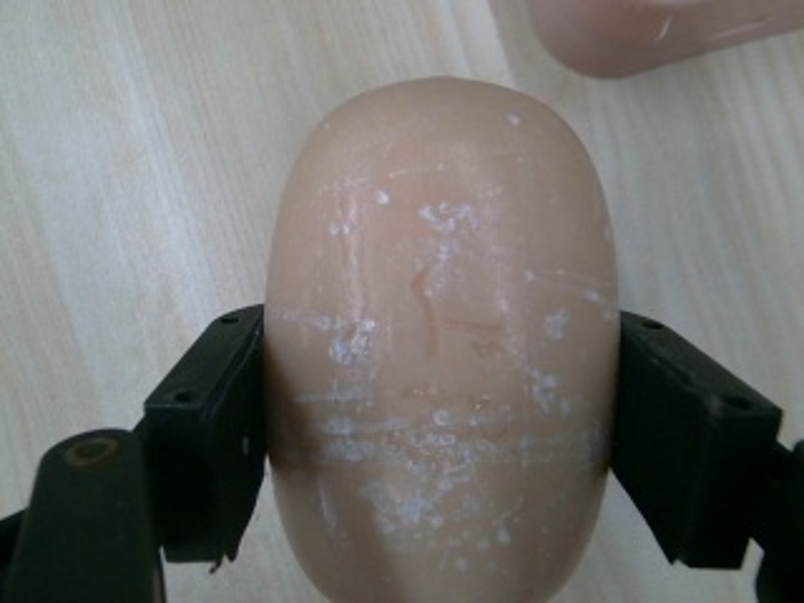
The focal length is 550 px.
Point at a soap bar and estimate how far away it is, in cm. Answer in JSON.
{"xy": [443, 310], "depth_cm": 6.8}
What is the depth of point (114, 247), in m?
0.147
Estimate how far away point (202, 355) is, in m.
0.076
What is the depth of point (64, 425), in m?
0.147
